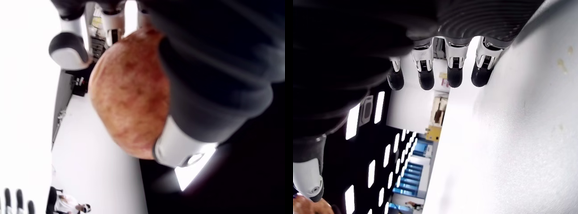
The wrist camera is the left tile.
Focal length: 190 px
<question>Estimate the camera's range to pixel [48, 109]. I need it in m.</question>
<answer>0.564</answer>
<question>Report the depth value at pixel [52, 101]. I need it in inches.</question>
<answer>23.3</answer>
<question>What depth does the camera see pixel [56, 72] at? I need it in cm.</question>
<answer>53.3</answer>
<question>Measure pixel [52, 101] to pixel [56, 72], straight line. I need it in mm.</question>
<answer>115</answer>
